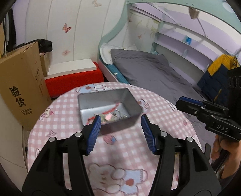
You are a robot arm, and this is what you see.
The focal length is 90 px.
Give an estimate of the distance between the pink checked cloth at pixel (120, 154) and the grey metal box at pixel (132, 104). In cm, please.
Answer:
14
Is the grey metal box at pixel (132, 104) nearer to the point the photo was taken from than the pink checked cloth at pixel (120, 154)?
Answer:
nope
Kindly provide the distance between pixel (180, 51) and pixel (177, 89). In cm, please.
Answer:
91
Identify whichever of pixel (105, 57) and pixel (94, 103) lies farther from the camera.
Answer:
pixel (105, 57)
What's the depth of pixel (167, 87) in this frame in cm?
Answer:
87
